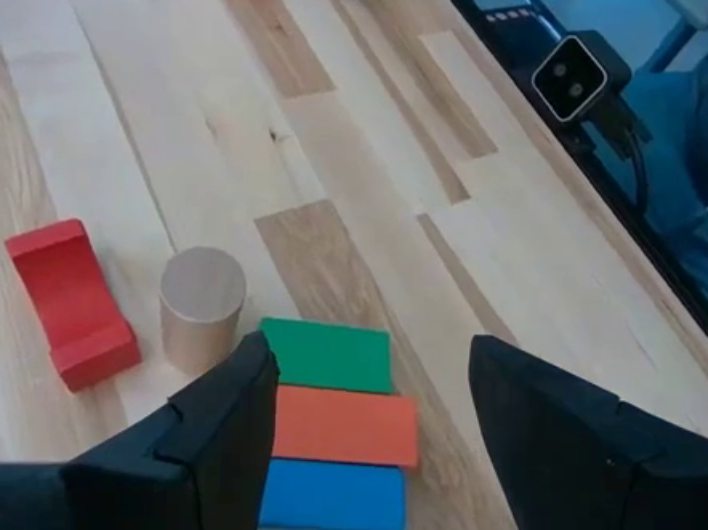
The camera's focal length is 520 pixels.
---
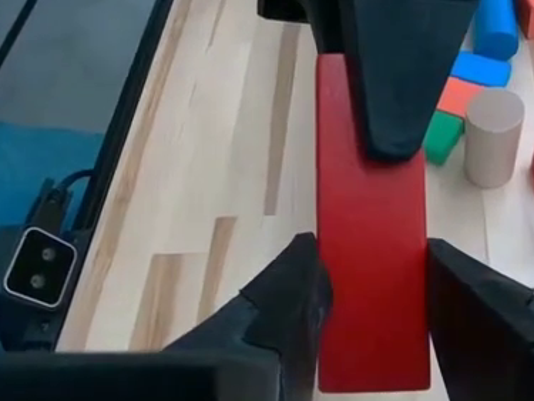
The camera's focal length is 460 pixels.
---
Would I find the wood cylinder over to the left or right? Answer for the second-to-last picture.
left

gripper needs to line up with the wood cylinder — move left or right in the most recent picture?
right

